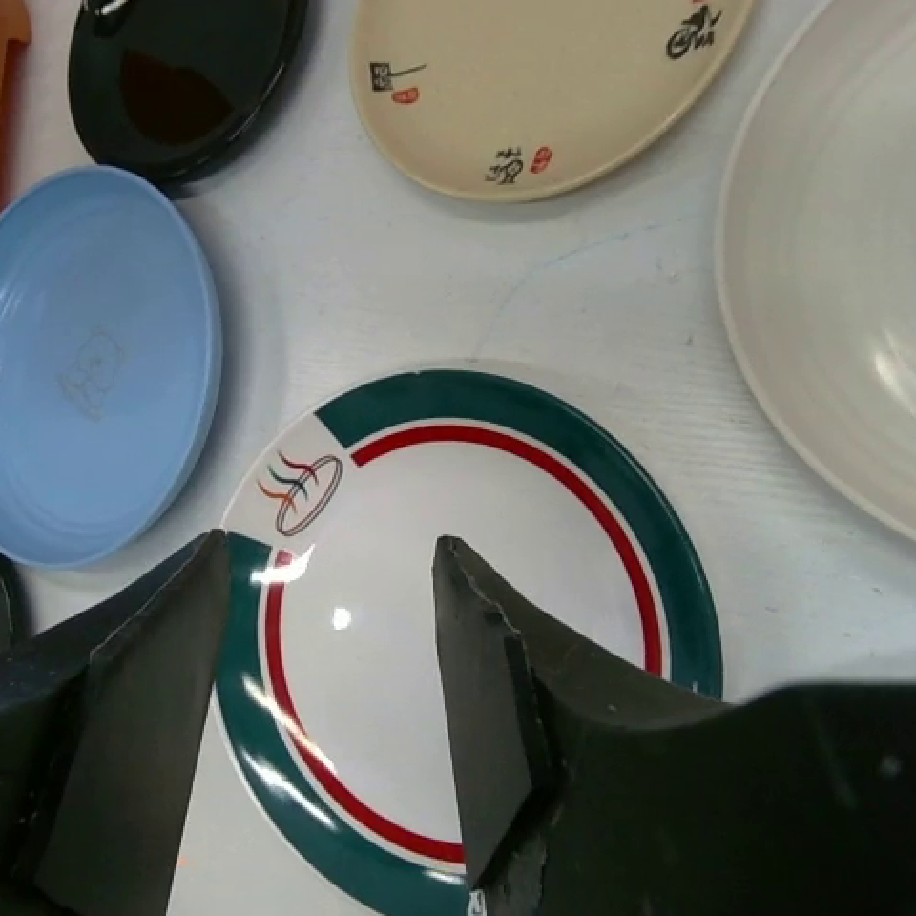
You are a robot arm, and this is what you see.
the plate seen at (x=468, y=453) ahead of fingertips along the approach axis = 0.100 m.
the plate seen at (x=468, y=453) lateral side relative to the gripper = Right.
